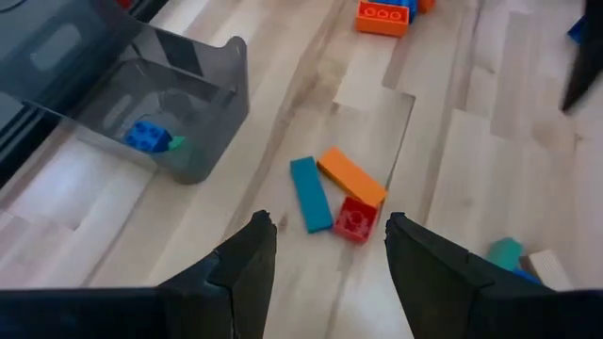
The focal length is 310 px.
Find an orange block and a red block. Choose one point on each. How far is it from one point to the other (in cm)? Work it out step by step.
Orange block: pixel (335, 165), depth ≈ 30.2 cm
Red block: pixel (356, 217), depth ≈ 27.7 cm
Gap in the image plane ≈ 5.0 cm
Depth gap = 30.2 − 27.7 = 2.5 cm
Straight-line distance = √(gap in the image plane² + depth gap²) = √(5.0² + 2.5²) = 5.6 cm
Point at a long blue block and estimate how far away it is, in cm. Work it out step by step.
Location: (304, 170)
Opposite edges: (300, 159), (321, 229)
Apparent size = √((321 − 300)² + (229 − 159)²) = 73 px
Physical size ≈ 7.3 cm
Depth = focal length × physical size ÷ apparent size = 310 × 7.3 ÷ 73 = 31.0 cm
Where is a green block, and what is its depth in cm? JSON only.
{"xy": [505, 249], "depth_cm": 26.2}
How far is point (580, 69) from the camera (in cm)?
17.8
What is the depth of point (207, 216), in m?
0.293
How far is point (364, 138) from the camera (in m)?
0.331
